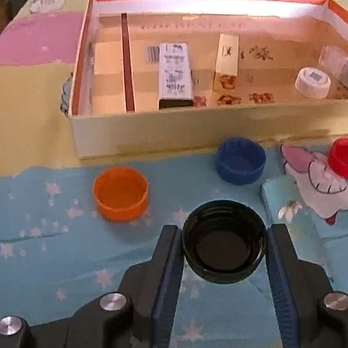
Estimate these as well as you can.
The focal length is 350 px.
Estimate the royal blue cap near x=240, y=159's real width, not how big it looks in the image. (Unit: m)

about 0.031 m

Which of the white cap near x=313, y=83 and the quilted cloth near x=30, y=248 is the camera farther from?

the white cap

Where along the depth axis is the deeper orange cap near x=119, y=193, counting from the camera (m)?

about 0.186 m

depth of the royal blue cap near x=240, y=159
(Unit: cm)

about 21.8 cm

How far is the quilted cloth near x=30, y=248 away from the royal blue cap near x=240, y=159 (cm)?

about 13.4 cm

